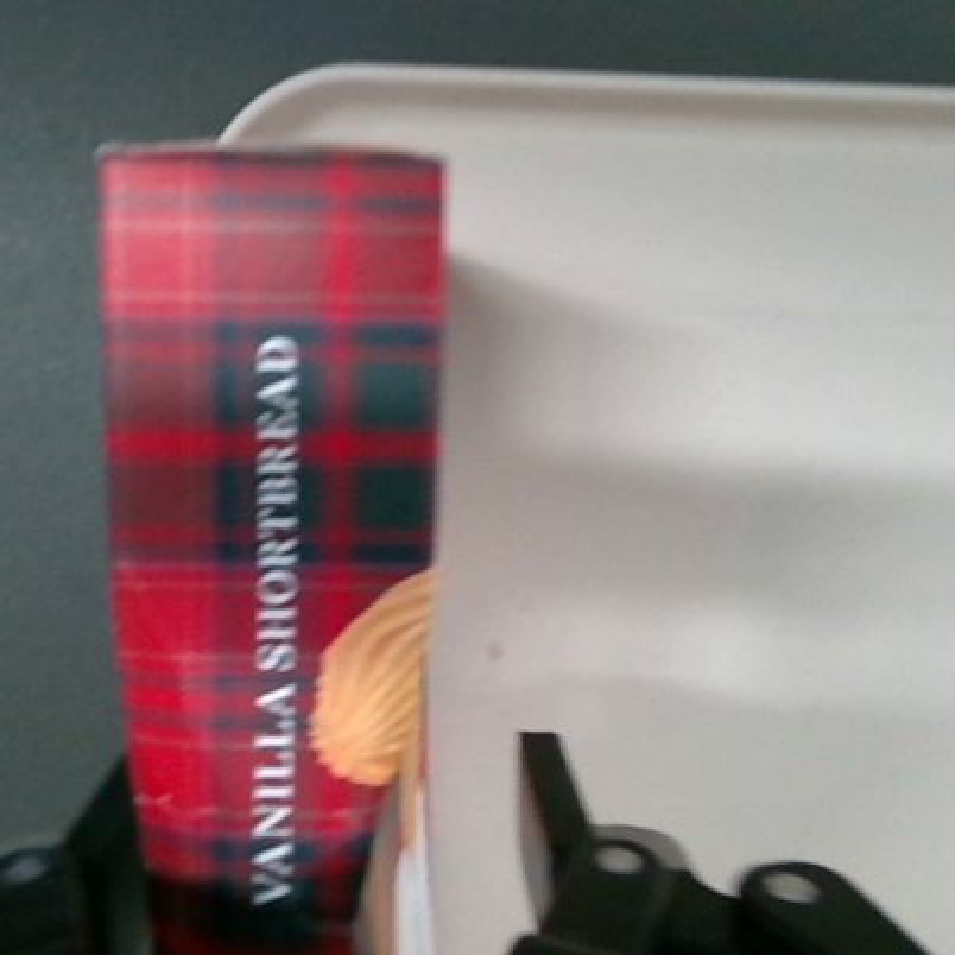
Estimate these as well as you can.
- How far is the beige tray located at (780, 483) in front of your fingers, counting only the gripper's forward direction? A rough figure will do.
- It's 0.06 m.
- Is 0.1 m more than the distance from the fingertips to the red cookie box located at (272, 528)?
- Yes.
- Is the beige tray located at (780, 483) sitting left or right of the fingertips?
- I'm going with right.
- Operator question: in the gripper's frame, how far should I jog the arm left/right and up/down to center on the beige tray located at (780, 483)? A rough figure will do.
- Shift 0.10 m right and 0.04 m up.
